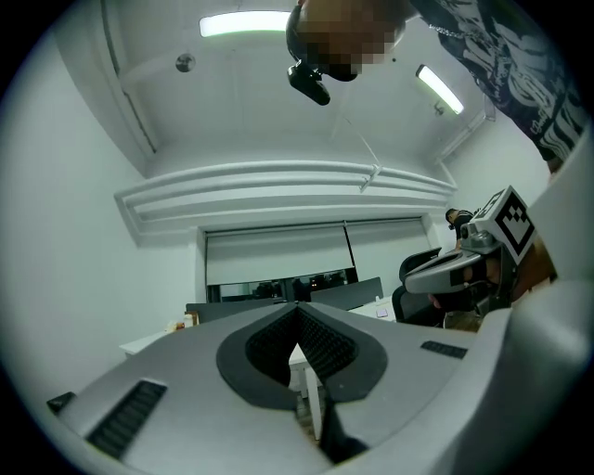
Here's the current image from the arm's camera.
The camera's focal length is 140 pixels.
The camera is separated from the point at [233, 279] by 141 cm.
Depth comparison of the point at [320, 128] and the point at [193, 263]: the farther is the point at [320, 128].
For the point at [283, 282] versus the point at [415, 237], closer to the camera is the point at [283, 282].
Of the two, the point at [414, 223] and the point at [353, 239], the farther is the point at [414, 223].
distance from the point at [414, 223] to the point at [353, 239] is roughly 150 cm
